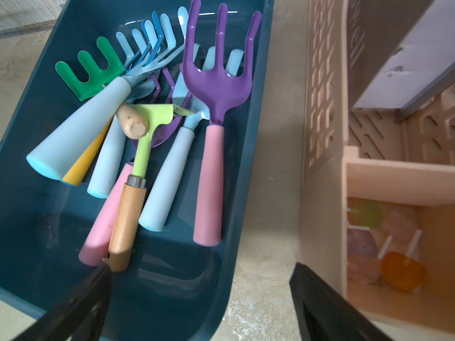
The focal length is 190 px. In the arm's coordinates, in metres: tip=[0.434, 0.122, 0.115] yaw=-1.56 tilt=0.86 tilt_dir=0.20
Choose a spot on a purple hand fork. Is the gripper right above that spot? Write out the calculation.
Purple hand fork: at (218, 77)
Where the gripper would land: (212, 275)
Error right in the picture ≈ 0.004 m
Error up in the picture ≈ 0.170 m
Picture right, in the arm's axes = (cos(yaw), sin(yaw)) = (cos(-1.56), sin(-1.56)) = (0.011, -1.000)
Picture up, in the arm's axes = (-sin(yaw), cos(yaw)) = (1.000, 0.011)
Move = error right × picture right + error up × picture up = 0.004 × (0.011, -1.000) + 0.170 × (1.000, 0.011) = (0.170, -0.002) m
Goal = tip + move = (0.434, 0.122) + (0.170, -0.002) = (0.604, 0.120) m
Length of the move = √(0.170² + (-0.002)²) = 0.170 m
Lined up (within 0.02 m)? 0.170 ≥ 0.02, so no
